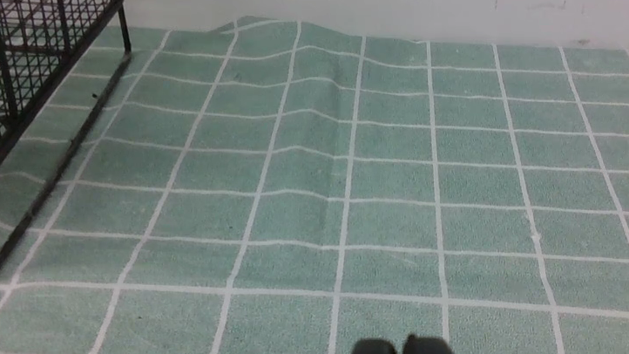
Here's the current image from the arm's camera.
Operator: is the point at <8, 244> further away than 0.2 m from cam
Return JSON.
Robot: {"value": true}
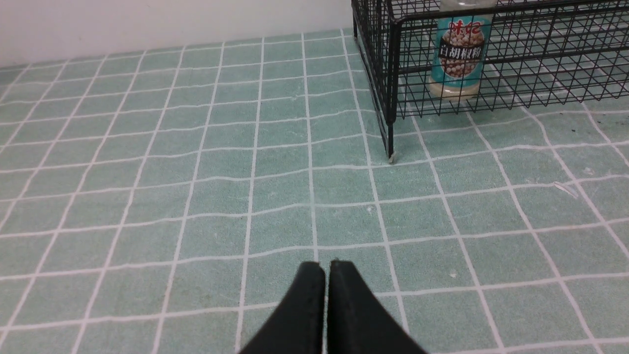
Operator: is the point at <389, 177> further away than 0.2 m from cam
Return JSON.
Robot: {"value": true}
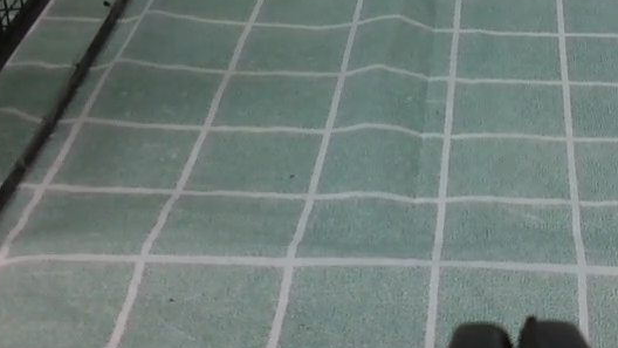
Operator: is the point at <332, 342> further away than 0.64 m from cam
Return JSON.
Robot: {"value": false}
